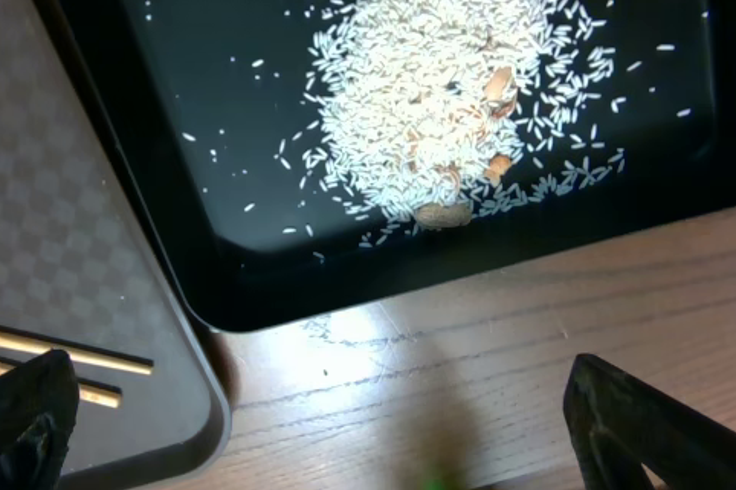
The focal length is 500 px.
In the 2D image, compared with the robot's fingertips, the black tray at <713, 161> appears higher.
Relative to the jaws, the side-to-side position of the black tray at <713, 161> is 19.1 cm to the right.
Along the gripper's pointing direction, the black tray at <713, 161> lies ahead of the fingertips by 15.5 cm.
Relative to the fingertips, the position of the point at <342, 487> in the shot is lower.
